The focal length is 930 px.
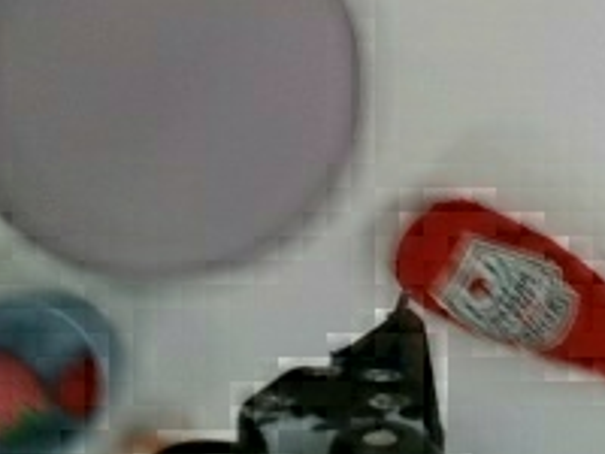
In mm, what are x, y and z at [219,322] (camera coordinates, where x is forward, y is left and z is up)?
(586, 51, -59)

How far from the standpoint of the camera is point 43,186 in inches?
22.82

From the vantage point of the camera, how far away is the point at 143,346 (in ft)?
1.925

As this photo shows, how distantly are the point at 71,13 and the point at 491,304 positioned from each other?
0.308 m

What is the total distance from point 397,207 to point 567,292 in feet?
0.379

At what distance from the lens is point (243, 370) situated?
58.7 centimetres

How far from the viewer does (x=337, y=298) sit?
1.918 feet

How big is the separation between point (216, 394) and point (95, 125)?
0.181 meters

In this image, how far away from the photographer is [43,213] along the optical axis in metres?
0.580

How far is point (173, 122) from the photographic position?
580mm

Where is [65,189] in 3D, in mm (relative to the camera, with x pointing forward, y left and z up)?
(581, 144, 23)

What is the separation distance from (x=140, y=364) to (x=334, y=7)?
0.250 m

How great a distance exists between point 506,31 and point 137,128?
0.782ft

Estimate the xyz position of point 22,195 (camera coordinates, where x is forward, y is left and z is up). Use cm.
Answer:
(57.9, 16.8, 2.0)

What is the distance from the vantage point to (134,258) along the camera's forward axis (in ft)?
1.906

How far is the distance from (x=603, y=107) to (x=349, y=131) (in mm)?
162

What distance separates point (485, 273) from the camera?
0.558 m

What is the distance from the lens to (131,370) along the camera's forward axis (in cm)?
58.8
